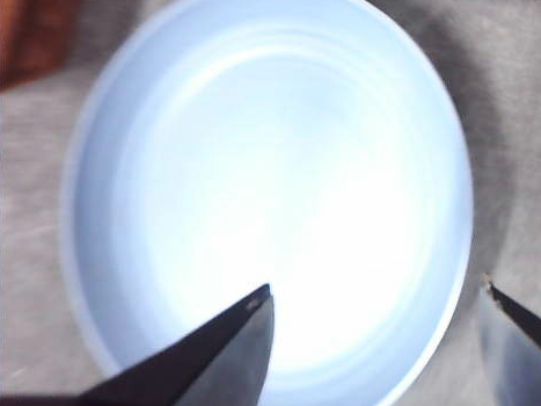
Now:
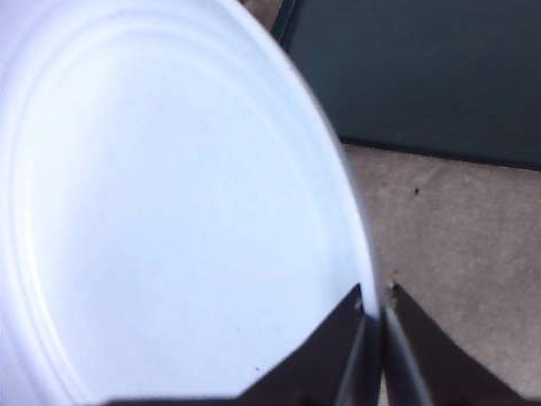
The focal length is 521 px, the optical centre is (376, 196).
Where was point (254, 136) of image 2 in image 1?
out of view
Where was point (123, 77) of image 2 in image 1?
out of view
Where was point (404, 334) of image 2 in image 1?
on the gripper
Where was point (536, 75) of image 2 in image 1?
out of view
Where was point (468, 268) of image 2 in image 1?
[486, 162]
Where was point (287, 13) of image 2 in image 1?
out of view
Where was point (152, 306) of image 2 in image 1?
out of view
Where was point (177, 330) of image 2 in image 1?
out of view
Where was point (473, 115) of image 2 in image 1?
out of view
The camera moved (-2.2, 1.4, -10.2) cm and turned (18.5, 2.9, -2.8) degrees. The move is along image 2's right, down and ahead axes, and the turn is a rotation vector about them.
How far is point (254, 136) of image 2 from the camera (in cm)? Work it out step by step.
In image 1: out of view, so can't triangulate
Depth ≈ 15.1 cm
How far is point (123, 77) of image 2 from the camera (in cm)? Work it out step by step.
In image 1: out of view, so can't triangulate
Depth ≈ 16.9 cm
